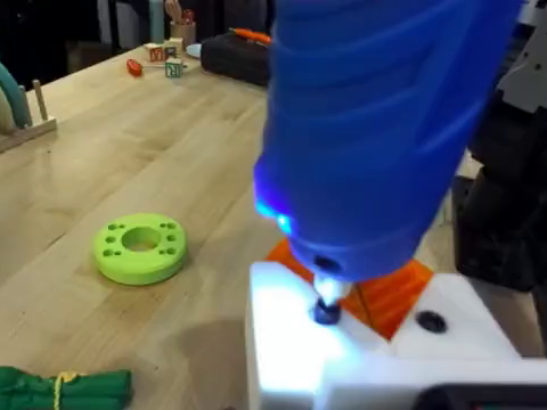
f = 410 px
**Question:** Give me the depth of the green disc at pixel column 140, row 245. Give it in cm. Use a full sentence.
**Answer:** The distance from the camera to the green disc at pixel column 140, row 245 is 41.5 cm.

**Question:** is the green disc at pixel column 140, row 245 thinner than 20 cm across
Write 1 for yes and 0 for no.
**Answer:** 1

